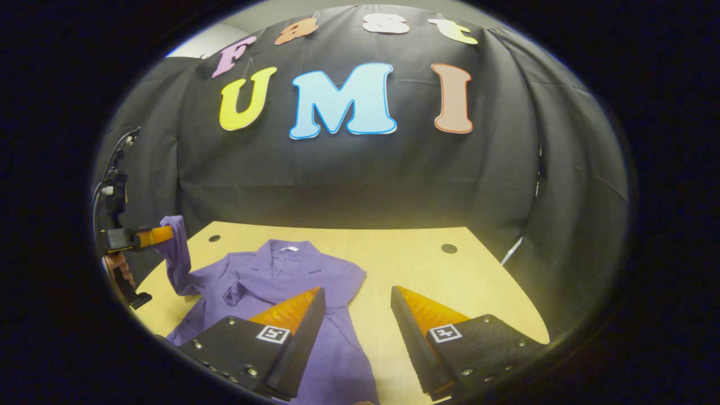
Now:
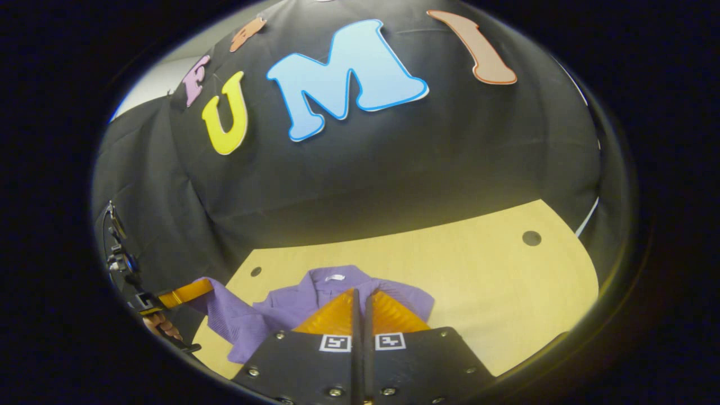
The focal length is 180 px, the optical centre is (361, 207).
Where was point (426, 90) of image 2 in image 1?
[394, 128]
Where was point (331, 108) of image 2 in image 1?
[328, 123]
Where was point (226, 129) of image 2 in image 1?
[239, 110]
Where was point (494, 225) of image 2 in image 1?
[421, 234]
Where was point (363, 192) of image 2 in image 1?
[327, 189]
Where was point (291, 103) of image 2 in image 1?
[301, 110]
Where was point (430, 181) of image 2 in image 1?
[378, 191]
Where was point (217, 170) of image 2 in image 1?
[211, 141]
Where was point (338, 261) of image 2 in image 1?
[294, 238]
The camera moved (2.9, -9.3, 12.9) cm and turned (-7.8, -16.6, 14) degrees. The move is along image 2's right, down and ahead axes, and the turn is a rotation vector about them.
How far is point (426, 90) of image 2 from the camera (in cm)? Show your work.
Same point in image 1: (394, 128)
Lens distortion: too large to triangulate
Depth ≈ 26.2 cm
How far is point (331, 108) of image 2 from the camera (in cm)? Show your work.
Same point in image 1: (328, 123)
Lens distortion: too large to triangulate
Depth ≈ 33.8 cm
